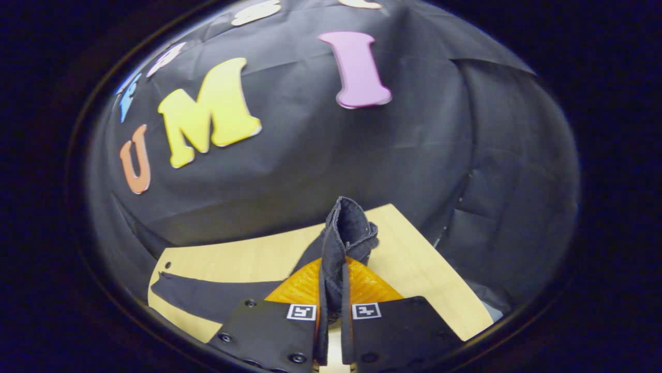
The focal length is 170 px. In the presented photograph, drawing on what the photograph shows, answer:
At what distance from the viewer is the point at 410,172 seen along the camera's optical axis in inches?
20.76

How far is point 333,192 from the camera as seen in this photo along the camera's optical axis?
0.506 m

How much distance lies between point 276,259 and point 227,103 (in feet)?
1.661

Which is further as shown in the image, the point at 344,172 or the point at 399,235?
the point at 344,172

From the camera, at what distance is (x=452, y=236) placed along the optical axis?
690mm

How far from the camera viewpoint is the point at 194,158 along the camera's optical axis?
0.354 metres

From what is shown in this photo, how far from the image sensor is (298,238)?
49.2 centimetres

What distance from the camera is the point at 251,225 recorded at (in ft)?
1.654

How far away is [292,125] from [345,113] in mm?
141

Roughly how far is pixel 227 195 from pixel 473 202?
97.9 cm

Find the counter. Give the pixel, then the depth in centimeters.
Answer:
(248,259), 43.0 centimeters

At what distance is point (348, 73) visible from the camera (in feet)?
1.093

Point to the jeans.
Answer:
[344, 233]

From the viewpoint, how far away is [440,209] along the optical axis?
61.5 centimetres

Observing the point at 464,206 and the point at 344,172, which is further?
the point at 464,206

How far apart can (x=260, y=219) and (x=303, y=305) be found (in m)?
0.490

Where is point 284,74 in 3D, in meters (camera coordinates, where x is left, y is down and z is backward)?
(0.123, -0.338, -0.312)

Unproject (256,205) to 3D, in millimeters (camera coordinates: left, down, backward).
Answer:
(229, 51, -467)
